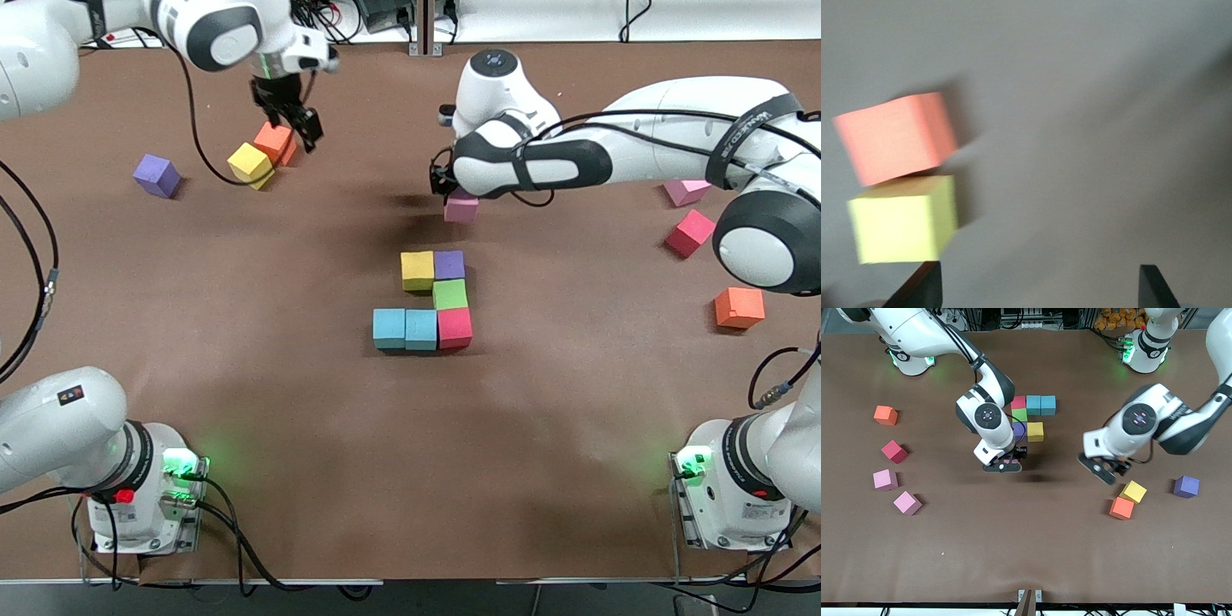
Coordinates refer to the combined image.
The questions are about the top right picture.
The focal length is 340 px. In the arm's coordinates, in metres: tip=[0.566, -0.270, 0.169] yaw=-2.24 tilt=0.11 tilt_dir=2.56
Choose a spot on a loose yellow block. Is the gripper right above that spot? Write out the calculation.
Loose yellow block: at (904, 218)
Where the gripper would land: (1050, 182)
Offset right in the picture ≈ -0.120 m
Offset up in the picture ≈ -0.011 m
Picture right, in the arm's axes = (cos(yaw), sin(yaw)) = (cos(-2.24), sin(-2.24)) = (-0.620, -0.784)
Picture up, in the arm's axes = (-sin(yaw), cos(yaw)) = (0.784, -0.620)
Move = offset right × picture right + offset up × picture up = -0.120 × (-0.620, -0.784) + (-0.011) × (0.784, -0.620) = (0.066, 0.101) m
Goal = tip + move = (0.566, -0.270) + (0.066, 0.101) = (0.632, -0.169) m
Distance to move = √(0.066² + 0.101²) = 0.121 m
Lined up (within 0.02 m)? 0.121 ≥ 0.02, so no
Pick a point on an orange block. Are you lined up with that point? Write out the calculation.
Orange block: at (895, 139)
Where the gripper would land: (1050, 182)
Offset right in the picture ≈ -0.119 m
Offset up in the picture ≈ 0.056 m
Picture right, in the arm's axes = (cos(yaw), sin(yaw)) = (cos(-2.24), sin(-2.24)) = (-0.620, -0.784)
Picture up, in the arm's axes = (-sin(yaw), cos(yaw)) = (0.784, -0.620)
Move = offset right × picture right + offset up × picture up = -0.119 × (-0.620, -0.784) + 0.056 × (0.784, -0.620) = (0.118, 0.059) m
Goal = tip + move = (0.566, -0.270) + (0.118, 0.059) = (0.684, -0.211) m
Distance to move = √(0.118² + 0.059²) = 0.132 m
Lined up (within 0.02 m)? 0.132 ≥ 0.02, so no
